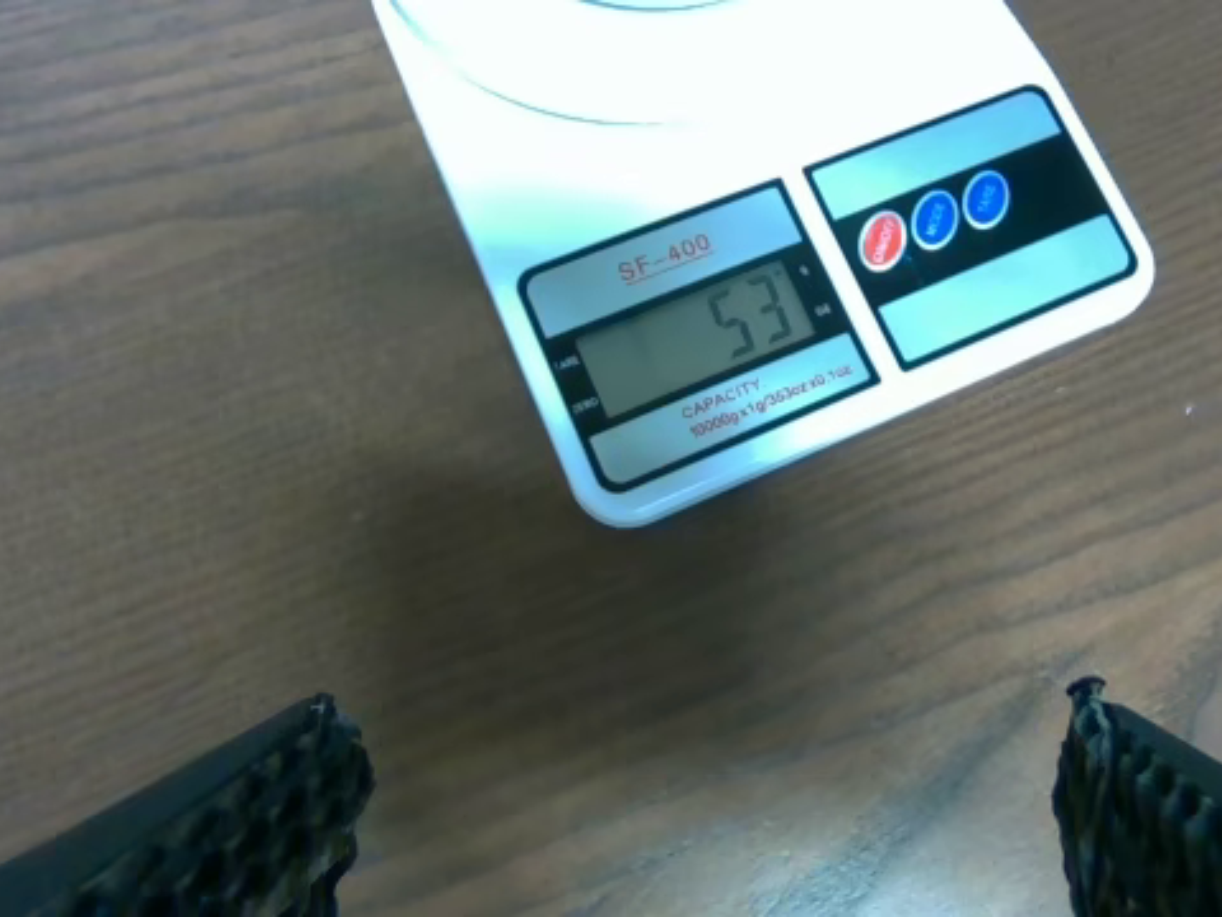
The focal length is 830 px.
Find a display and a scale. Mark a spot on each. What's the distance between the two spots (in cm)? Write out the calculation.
Display: pixel (739, 319), depth: about 19.1 cm
Scale: pixel (795, 215), depth: about 19.7 cm
Difference across the image: about 2.9 cm
Depth difference = 19.7 - 19.1 = 0.6 cm
Straight-line distance = sqrt(difference across the image^2 + depth difference^2) = sqrt(2.9^2 + 0.6^2) = 3.0 cm
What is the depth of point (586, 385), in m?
0.185
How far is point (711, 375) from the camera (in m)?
0.187
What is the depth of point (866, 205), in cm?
19.9
